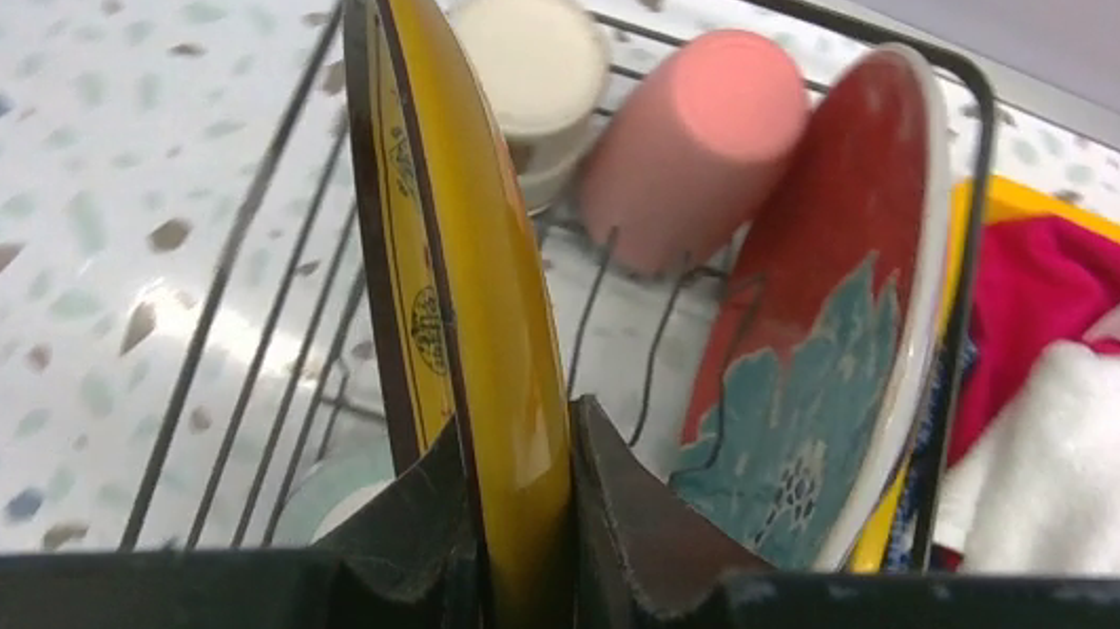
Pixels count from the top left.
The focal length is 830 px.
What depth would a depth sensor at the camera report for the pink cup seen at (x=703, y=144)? around 29.2 centimeters
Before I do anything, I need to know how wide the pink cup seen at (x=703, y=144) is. around 6.7 centimeters
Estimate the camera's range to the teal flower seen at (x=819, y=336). around 29.1 centimeters
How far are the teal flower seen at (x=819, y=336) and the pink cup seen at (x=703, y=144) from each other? around 7.9 centimeters
